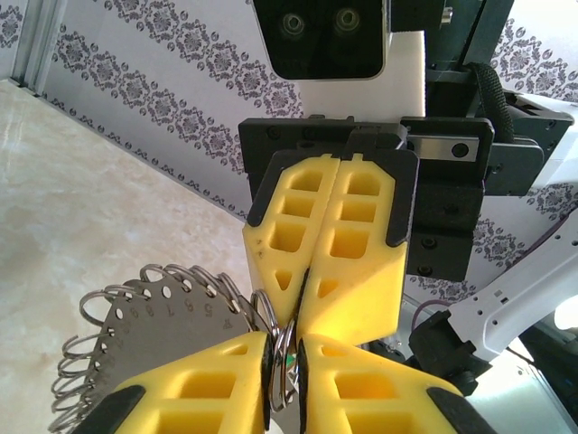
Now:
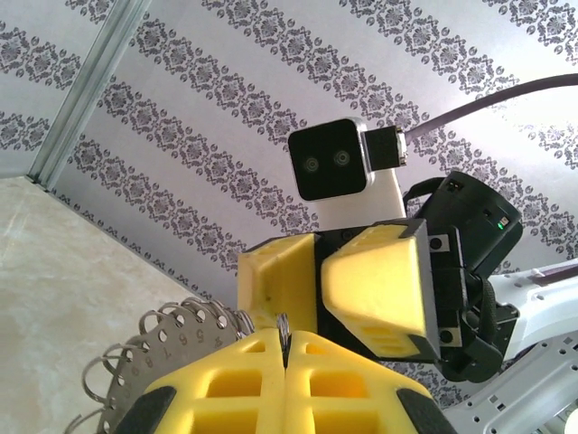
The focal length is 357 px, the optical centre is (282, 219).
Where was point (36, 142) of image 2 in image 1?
[11, 37]
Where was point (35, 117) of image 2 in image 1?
[3, 4]
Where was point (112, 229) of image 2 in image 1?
[114, 135]
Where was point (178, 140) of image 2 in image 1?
[173, 28]
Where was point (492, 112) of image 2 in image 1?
out of view
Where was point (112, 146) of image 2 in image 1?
[99, 39]
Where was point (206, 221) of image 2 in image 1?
[213, 122]
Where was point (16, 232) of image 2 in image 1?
[14, 145]
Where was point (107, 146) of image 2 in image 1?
[93, 38]
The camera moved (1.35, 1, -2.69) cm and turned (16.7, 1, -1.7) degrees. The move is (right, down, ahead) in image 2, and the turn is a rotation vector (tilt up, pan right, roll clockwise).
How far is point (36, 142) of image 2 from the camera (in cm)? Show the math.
In image 1: (11, 37)
Lens distortion: small
With the camera's turn undone = (11, 37) rotated by (-16.7, -1, 1.7) degrees = (32, 146)
Disparity in x = 32 - 36 = -4 px, too small to triangulate
Depth by eye ≈ 67.2 cm
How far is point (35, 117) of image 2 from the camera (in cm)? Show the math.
In image 1: (3, 4)
Lens distortion: small
With the camera's turn undone = (3, 4) rotated by (-16.7, -1, 1.7) degrees = (31, 119)
Disparity in x = 31 - 35 = -4 px, too small to triangulate
Depth by eye ≈ 63.4 cm
